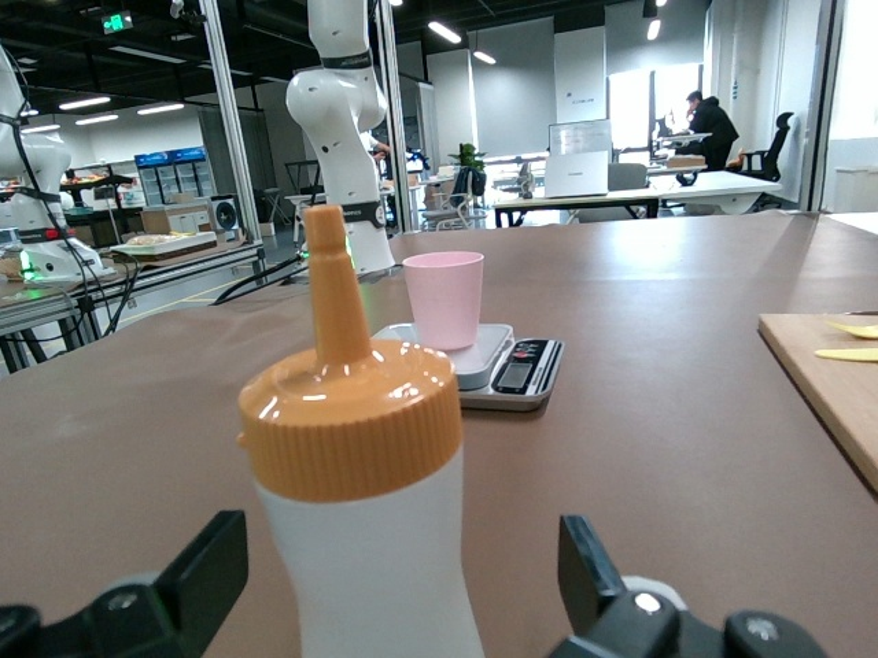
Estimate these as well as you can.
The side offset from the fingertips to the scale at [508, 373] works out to 7.4 centimetres to the right.
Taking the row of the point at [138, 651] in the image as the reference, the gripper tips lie above it.
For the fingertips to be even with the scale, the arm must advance 32.0 centimetres.
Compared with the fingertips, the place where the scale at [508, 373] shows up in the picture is higher.
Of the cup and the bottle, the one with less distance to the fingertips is the bottle.
